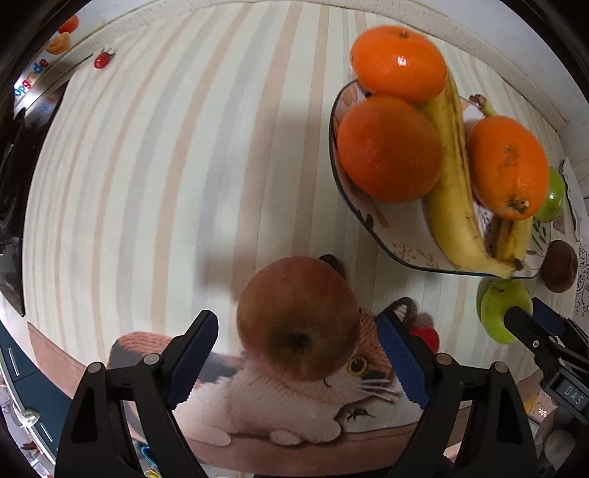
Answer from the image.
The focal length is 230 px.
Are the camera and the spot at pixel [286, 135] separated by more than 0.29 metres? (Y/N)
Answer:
N.
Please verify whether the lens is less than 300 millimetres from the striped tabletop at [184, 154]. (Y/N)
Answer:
Y.
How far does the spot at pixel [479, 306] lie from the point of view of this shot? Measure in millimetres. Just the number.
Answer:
151
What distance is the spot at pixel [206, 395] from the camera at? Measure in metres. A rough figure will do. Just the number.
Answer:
0.14
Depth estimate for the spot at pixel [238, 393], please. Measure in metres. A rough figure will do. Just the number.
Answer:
0.14
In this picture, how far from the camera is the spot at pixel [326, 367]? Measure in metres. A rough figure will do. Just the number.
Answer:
0.09
